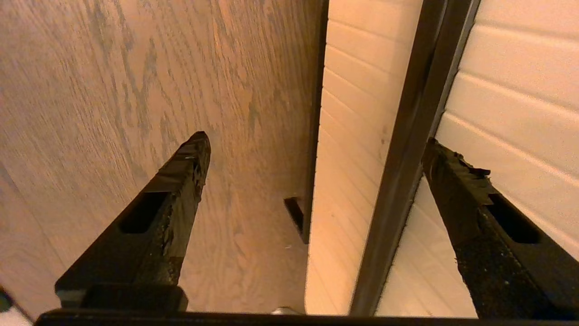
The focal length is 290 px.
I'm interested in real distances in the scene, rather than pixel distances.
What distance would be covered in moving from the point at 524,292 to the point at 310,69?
1.276 ft

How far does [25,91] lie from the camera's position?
31.2cm

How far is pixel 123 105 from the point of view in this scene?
35.5cm

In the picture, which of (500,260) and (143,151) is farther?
(143,151)

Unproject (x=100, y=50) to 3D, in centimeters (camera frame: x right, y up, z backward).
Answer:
(-21.1, 12.6, -31.7)

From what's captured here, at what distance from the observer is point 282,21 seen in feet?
1.211

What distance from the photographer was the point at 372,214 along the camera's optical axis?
24.5 centimetres

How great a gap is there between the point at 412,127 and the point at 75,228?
1.553ft

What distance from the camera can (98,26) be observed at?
1.000 feet

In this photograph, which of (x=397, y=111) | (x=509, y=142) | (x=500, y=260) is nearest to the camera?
(x=500, y=260)

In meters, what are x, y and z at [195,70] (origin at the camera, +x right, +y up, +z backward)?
(-0.121, 0.119, -0.363)

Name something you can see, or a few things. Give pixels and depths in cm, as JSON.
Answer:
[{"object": "handle bar", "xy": [407, 158], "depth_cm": 17.6}]

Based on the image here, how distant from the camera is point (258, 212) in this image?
52.9cm

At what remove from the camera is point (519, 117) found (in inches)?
4.68

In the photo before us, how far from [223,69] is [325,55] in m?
0.152

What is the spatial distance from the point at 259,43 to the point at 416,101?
26.8 centimetres

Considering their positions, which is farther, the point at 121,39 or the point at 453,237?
the point at 121,39

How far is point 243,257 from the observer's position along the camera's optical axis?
22.95 inches
